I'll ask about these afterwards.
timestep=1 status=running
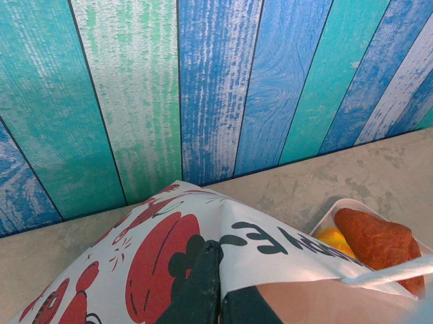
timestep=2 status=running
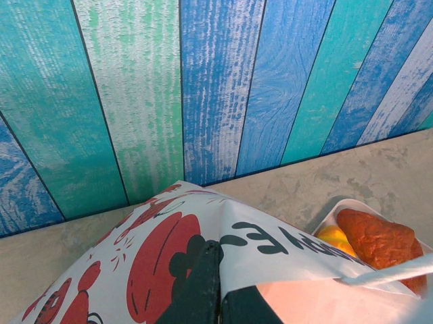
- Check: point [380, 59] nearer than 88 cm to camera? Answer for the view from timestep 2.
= yes
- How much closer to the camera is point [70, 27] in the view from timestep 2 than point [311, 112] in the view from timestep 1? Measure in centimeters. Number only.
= 20.8
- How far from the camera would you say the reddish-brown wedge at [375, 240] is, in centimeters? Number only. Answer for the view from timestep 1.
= 35.1
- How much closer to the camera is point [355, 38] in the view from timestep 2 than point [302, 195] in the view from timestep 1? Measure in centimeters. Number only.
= 8.7
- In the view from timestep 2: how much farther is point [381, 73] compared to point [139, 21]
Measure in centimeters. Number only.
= 18.2
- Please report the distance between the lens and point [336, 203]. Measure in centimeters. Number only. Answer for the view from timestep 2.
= 44.2
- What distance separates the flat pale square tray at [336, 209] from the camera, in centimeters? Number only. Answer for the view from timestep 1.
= 42.8
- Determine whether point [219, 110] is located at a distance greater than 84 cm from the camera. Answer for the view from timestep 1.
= no
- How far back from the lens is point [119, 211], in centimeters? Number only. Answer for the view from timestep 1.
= 40.0
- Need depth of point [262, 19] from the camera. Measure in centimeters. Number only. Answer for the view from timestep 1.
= 29.7
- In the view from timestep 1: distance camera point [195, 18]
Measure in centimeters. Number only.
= 27.1
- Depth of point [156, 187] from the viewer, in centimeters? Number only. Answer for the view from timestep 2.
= 42.8
